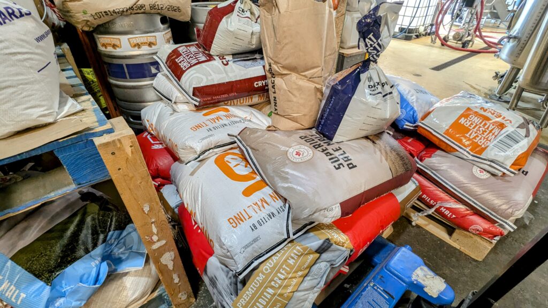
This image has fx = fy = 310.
(1) Say the depth of the blue malt bag near 411,102.
(a) 0.88 metres (b) 0.43 metres (c) 3.69 metres (d) 1.81 metres
Solution: (d)
(2) Say the depth of the orange and white bag near 200,128.
(a) 0.66 metres (b) 1.33 metres (c) 2.68 metres
Solution: (b)
(3) Say the depth of the spot at pixel 118,8.
(a) 1.41 metres (b) 2.47 metres
Solution: (a)
(4) Say the depth of the blue pallet jack.
(a) 0.53 metres (b) 0.12 metres (c) 1.13 metres (d) 0.25 metres
Solution: (c)
